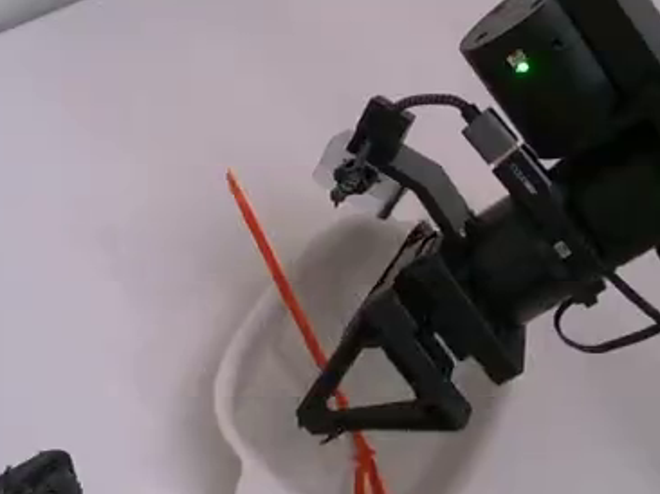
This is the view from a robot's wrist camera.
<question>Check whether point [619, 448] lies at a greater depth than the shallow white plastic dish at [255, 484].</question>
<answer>Yes</answer>
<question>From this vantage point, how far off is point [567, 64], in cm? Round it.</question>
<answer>25</answer>
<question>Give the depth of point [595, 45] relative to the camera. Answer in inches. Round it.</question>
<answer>10</answer>
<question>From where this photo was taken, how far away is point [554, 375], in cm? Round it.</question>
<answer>48</answer>
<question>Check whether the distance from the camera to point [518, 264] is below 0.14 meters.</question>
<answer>No</answer>
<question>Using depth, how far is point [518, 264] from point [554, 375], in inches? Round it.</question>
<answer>9</answer>
